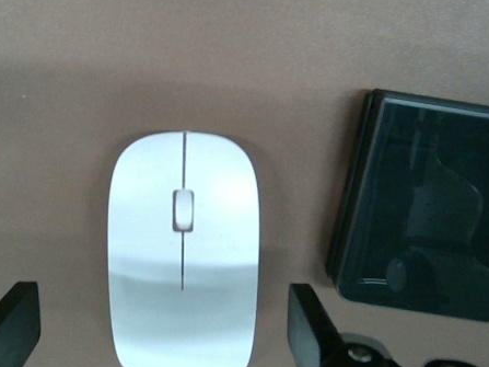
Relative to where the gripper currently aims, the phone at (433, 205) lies 10.2 centimetres right and 4.1 centimetres up.
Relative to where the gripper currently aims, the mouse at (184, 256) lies 0.8 centimetres right and 2.4 centimetres up.
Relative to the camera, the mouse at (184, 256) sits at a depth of 15.4 centimetres.
